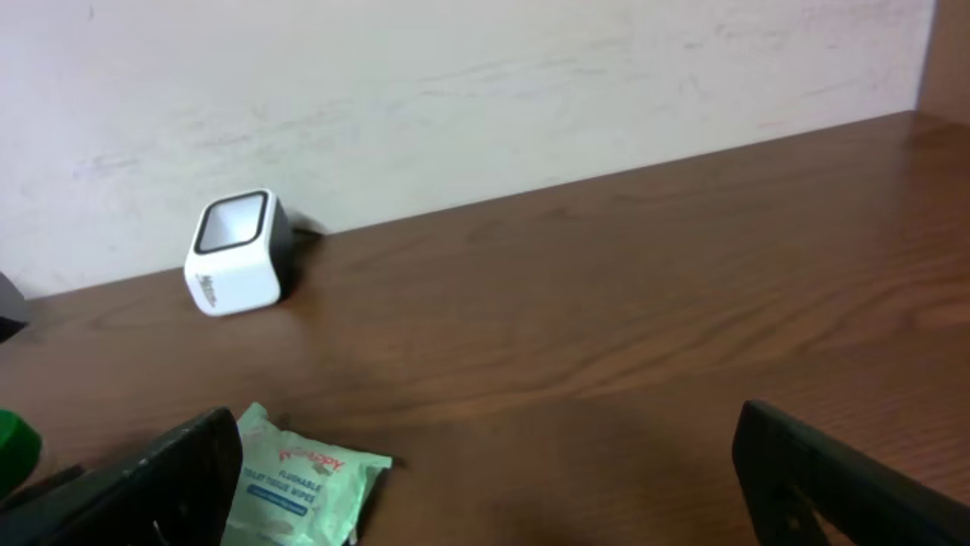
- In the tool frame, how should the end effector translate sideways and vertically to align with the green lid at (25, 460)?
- left: 25.6 cm; down: 13.9 cm
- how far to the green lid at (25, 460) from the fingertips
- 31.9 cm
